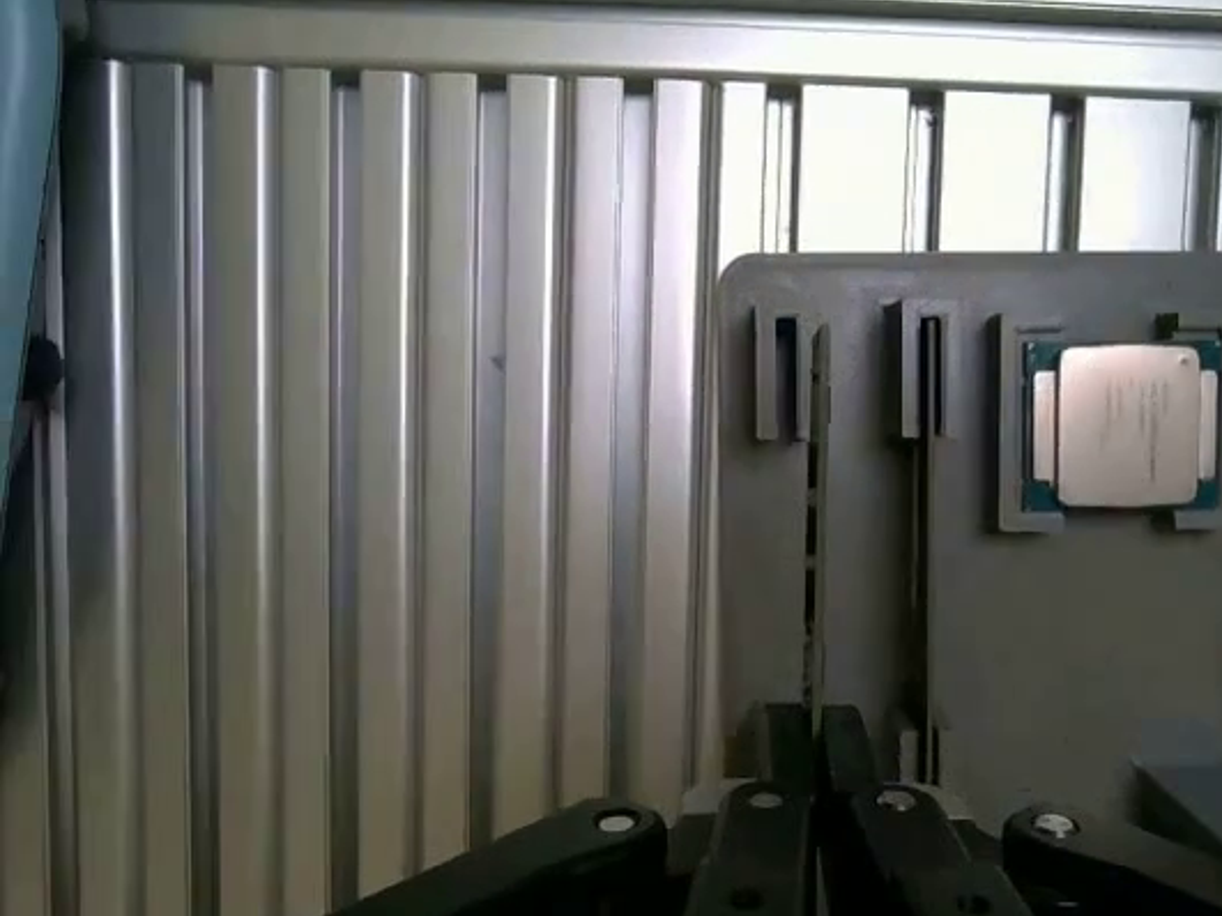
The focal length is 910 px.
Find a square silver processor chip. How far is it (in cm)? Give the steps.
Pixel: (1128, 401)
Edge pixels: (1127, 346), (1127, 507)
Span in pixels = 507 - 346 = 161 px
True span ≈ 4.2 cm
Depth = focal length × true span / span in pixels = 910 × 4.2 / 161 = 23.7 cm
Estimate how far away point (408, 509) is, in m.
0.253
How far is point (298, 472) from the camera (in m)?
0.252
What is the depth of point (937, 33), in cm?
25.0
